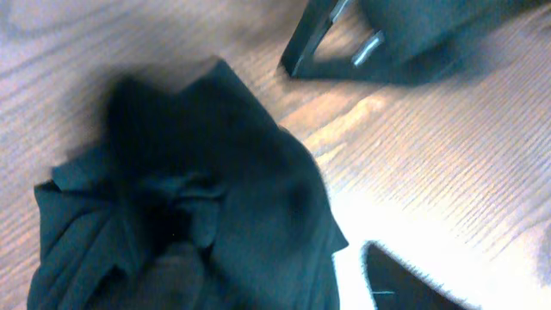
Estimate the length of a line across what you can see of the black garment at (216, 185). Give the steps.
True span ~ 22.4 cm
Endpoints: (42, 185), (323, 185)
Apparent span = 323 - 42 = 281 px
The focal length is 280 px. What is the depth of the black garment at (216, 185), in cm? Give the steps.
Depth = focal length * true span / apparent span = 280 * 22.4 / 281 = 22.3 cm
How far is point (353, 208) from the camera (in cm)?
24.3
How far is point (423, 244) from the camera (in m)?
0.247
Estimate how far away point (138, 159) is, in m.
0.221
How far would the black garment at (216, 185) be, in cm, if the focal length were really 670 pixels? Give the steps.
Depth = focal length * true span / apparent span = 670 * 22.4 / 281 = 53.4 cm
